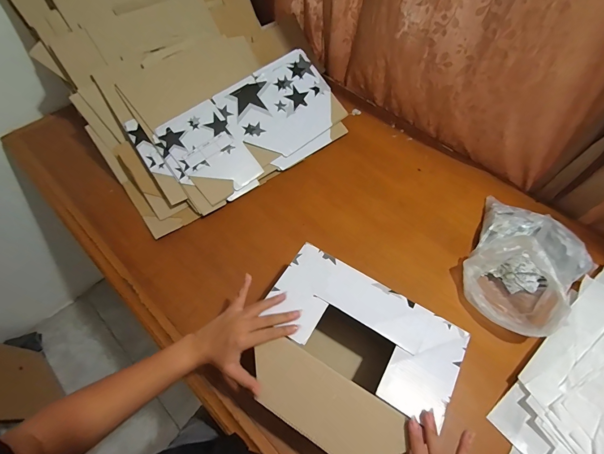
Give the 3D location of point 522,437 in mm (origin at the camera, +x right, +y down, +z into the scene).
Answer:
(325, 310, 452)

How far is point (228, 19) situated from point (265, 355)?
2.551 feet

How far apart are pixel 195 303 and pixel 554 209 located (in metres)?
0.806

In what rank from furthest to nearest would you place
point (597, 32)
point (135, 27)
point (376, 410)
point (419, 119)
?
point (419, 119), point (135, 27), point (597, 32), point (376, 410)

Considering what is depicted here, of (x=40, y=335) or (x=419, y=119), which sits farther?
(x=40, y=335)

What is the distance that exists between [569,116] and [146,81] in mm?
857

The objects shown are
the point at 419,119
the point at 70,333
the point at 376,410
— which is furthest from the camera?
the point at 70,333

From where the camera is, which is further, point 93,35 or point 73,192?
point 73,192

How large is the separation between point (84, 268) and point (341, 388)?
124.8cm

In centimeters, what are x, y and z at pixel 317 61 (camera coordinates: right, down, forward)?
(4.6, -49.7, 91.8)

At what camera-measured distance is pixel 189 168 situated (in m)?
0.644

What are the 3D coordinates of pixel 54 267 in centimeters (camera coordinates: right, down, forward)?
(-93.1, 15.3, 115.3)

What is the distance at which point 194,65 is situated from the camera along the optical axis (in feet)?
2.348

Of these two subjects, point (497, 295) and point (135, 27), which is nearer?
point (497, 295)

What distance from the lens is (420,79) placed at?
0.683 metres

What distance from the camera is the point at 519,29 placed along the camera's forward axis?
49.2 cm

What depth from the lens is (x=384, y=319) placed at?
44.7cm

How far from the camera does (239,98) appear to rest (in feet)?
2.277

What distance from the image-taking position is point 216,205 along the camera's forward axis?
2.111 ft

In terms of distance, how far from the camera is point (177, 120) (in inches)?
25.67

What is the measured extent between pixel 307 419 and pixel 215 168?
1.623 feet

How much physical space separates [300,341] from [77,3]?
2.537 ft

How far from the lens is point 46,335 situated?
117.5 cm
